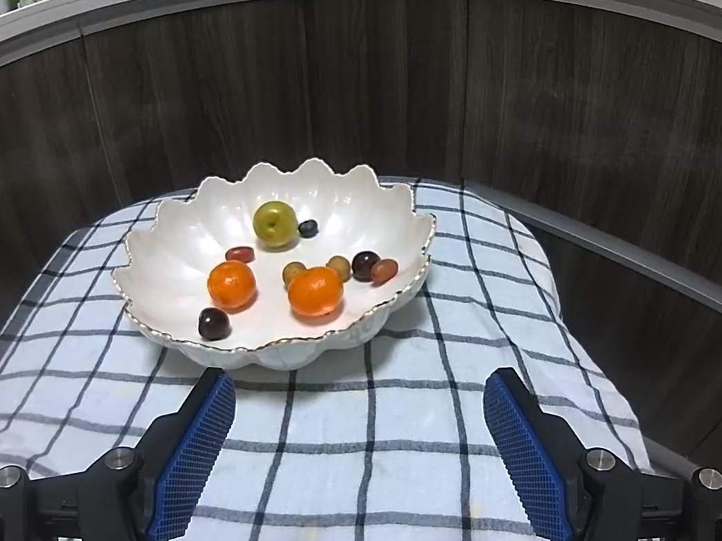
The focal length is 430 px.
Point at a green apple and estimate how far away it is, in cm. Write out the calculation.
Location: (274, 221)
Opposite edges: (259, 208), (291, 240)
Span in pixels = √((291 - 259)² + (240 - 208)²) = 45 px
Physical span ≈ 4.8 cm
Depth = focal length × physical span / span in pixels = 430 × 4.8 / 45 = 45.9 cm
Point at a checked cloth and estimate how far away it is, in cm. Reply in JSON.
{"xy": [358, 535], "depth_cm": 20.8}
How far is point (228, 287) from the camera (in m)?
0.356
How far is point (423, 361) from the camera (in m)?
0.321
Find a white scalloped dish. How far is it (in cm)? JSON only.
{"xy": [171, 259], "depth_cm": 40.3}
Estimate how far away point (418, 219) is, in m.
0.382
